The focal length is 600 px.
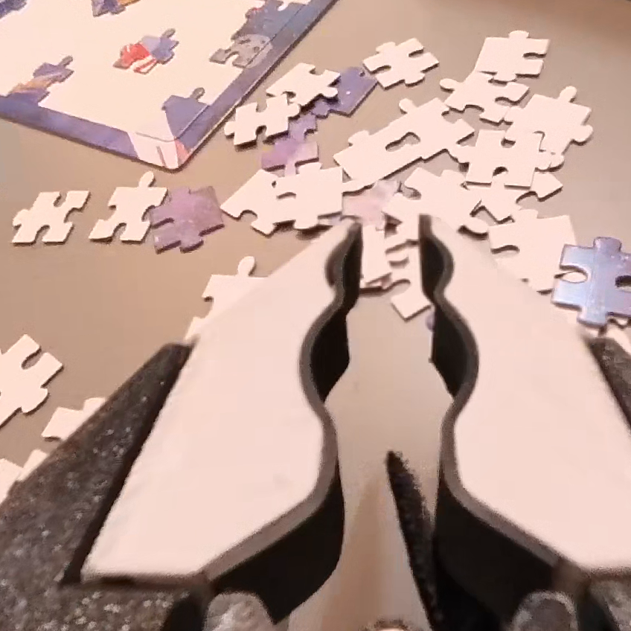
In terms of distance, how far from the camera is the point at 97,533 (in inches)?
2.85

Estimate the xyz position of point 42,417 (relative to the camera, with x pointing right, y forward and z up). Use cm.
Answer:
(-9.7, 24.2, -3.7)

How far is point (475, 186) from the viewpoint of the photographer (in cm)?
24.1

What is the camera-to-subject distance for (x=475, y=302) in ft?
0.329

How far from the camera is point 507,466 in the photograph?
72 millimetres

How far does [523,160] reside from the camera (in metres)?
0.239

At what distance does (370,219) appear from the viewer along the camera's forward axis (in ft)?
0.804

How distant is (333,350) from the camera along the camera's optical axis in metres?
0.106

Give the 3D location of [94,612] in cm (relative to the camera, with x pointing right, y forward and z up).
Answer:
(-2.1, 6.5, -2.9)

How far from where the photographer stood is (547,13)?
290 millimetres

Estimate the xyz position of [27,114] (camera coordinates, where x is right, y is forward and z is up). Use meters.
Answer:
(-0.155, 0.358, 0.114)

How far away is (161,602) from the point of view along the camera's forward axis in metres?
0.065
